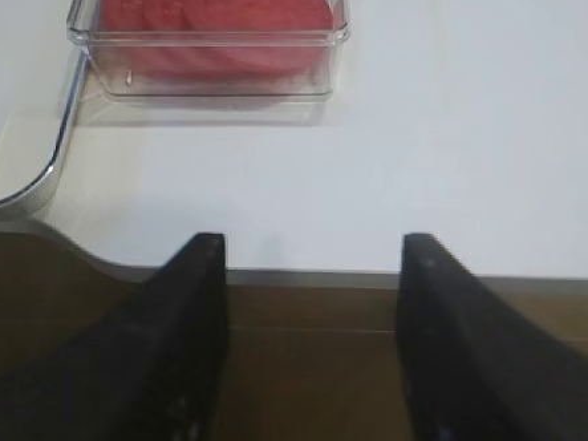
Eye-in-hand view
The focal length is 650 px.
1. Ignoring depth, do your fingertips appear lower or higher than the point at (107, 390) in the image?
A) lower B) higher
B
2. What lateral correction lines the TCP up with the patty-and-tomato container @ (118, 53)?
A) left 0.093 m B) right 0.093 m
A
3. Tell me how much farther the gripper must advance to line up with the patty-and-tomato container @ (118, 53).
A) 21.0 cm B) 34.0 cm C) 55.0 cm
A
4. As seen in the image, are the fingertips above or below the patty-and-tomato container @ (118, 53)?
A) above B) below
B
